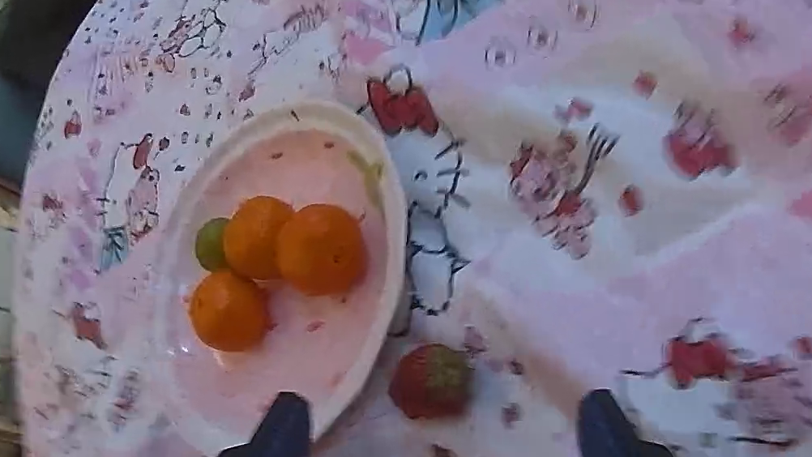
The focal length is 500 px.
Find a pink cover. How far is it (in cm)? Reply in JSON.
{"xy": [723, 49], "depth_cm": 16.0}
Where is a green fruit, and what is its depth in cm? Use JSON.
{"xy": [210, 254], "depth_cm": 27.2}
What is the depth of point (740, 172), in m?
0.160
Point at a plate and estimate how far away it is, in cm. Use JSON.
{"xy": [300, 155], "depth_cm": 27.8}
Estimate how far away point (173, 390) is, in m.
0.259
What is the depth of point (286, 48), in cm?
30.9
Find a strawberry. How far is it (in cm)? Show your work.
Location: (430, 385)
Opposite edges: (391, 381), (472, 381)
Apparent span = 472 − 391 = 81 px
Actual span ≈ 3.2 cm
Distance from the camera = focal length × actual span / apparent span = 500 × 3.2 / 81 = 19.8 cm
